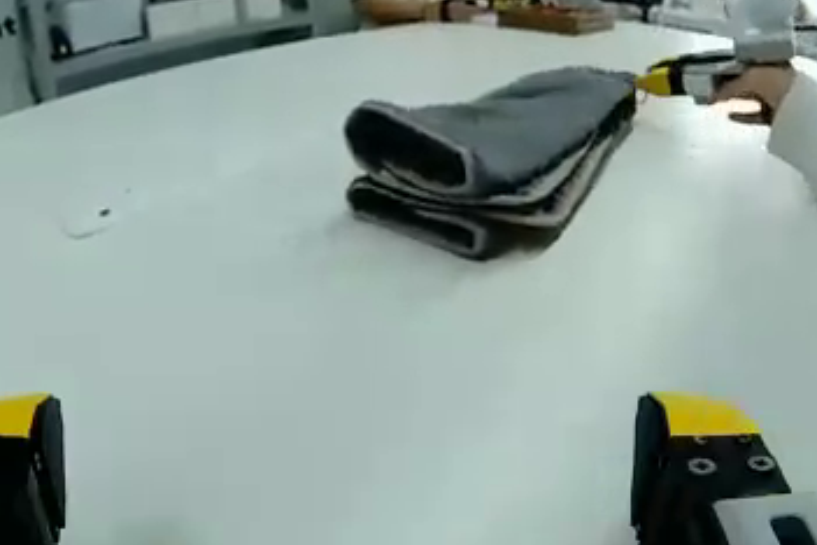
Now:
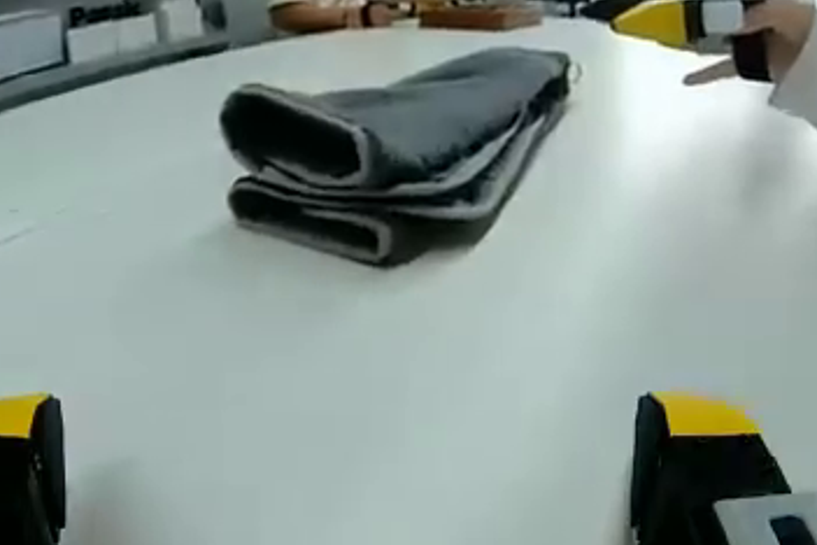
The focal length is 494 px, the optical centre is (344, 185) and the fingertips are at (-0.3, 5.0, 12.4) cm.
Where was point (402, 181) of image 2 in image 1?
[496, 193]
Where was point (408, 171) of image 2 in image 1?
[501, 185]
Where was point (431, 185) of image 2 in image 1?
[518, 197]
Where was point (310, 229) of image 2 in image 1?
[417, 225]
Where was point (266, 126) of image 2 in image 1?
[385, 138]
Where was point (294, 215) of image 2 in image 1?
[404, 213]
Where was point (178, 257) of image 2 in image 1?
[294, 245]
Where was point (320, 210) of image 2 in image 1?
[427, 211]
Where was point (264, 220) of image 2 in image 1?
[377, 214]
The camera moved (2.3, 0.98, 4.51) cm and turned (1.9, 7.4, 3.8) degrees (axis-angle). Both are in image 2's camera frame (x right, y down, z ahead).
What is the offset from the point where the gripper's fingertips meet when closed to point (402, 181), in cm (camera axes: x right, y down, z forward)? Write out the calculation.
Match in image 1: (496, 193)
Lens distortion: too large to triangulate
Estimated depth: about 21.9 cm
Right of the camera = (x - centre x) * depth / focal length = (402 - 344) * 21.9 / 494 = 2.6 cm
Down from the camera = (y - centre y) * depth / focal length = (181 - 185) * 21.9 / 494 = -0.2 cm
Offset = (right, down, depth) - fingertips = (2.6, -0.2, 21.9) - (-0.3, 5.0, 12.4) = (2.9, -5.2, 9.5) cm
Would closing now pinch that exact spot? no
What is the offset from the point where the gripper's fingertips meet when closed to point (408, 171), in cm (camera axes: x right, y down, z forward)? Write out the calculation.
Match in image 1: (501, 185)
Lens distortion: too large to triangulate
Estimated depth: about 21.9 cm
Right of the camera = (x - centre x) * depth / focal length = (408 - 344) * 21.9 / 494 = 2.8 cm
Down from the camera = (y - centre y) * depth / focal length = (171 - 185) * 21.9 / 494 = -0.6 cm
Offset = (right, down, depth) - fingertips = (2.8, -0.6, 21.9) - (-0.3, 5.0, 12.4) = (3.1, -5.6, 9.5) cm
Would closing now pinch that exact spot? no
